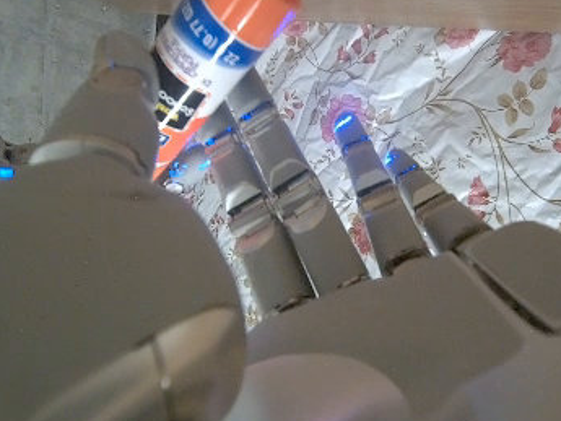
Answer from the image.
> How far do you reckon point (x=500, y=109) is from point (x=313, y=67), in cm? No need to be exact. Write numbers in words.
thirty-one centimetres
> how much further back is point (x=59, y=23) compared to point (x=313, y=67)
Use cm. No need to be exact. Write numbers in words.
nineteen centimetres
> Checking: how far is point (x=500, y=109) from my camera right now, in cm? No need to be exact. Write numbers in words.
forty-three centimetres
